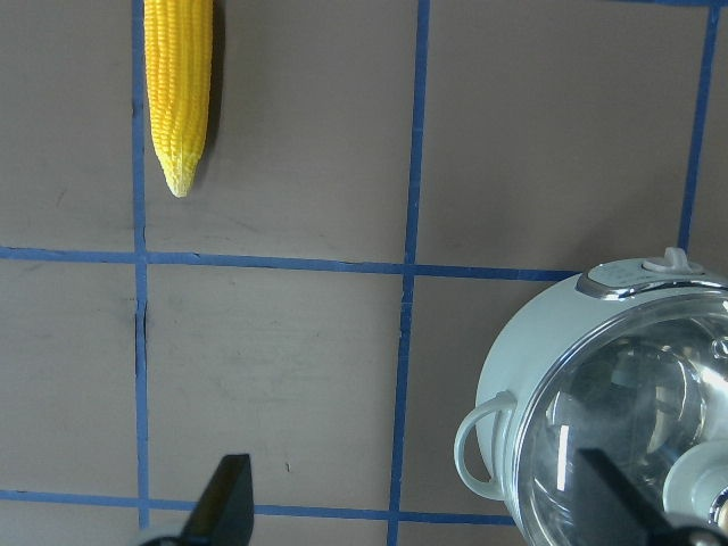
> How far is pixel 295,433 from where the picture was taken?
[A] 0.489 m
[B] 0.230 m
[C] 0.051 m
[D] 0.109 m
[A] 0.489 m
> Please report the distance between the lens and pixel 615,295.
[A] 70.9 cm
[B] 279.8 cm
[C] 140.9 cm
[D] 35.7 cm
[D] 35.7 cm
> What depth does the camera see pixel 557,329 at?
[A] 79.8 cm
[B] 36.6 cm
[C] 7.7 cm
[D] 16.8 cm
[B] 36.6 cm
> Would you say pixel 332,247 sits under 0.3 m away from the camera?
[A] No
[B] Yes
[A] No
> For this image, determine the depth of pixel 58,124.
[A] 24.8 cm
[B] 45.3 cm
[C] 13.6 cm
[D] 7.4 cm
[B] 45.3 cm
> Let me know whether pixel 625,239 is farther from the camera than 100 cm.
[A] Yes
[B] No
[B] No
